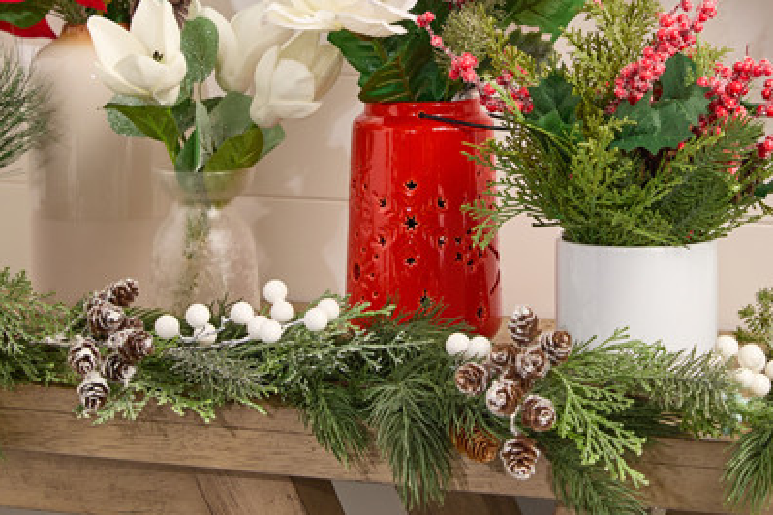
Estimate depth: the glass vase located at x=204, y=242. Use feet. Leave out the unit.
5.6
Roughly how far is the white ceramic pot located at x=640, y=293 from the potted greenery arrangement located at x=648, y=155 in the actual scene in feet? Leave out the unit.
0.3
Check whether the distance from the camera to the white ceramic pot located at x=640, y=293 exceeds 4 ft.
yes
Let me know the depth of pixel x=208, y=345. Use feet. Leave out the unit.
5.0
